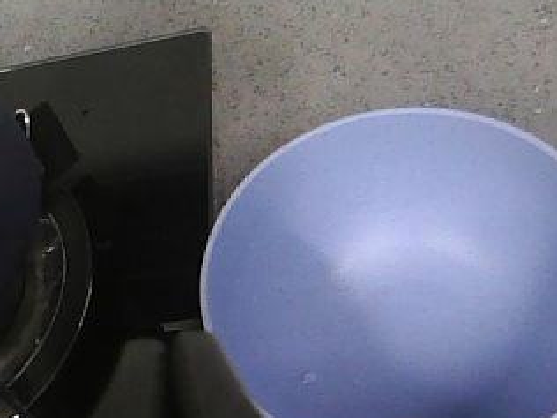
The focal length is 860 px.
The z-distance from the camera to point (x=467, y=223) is 38.8cm.
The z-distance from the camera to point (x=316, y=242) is 39.2cm.
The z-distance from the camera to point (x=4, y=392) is 39.2cm.
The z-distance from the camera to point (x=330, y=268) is 39.6cm.
